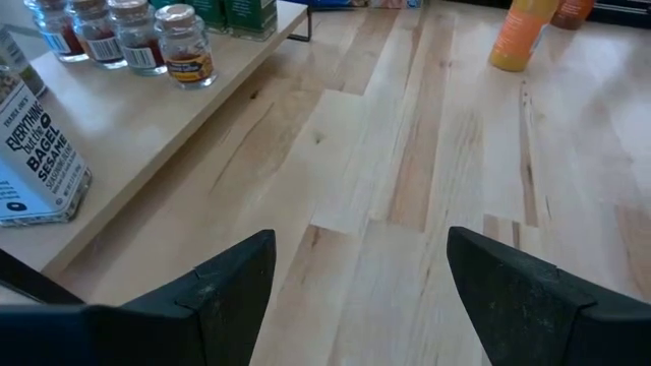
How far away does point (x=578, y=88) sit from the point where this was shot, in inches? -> Approximately 15.5 inches.
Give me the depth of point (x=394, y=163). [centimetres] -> Approximately 30.3 centimetres.
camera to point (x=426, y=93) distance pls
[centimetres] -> Approximately 37.9 centimetres.
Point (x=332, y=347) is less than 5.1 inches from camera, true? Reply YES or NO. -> NO.
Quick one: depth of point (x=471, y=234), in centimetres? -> Approximately 9.8 centimetres.
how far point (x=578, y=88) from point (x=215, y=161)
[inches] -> Approximately 16.7 inches.
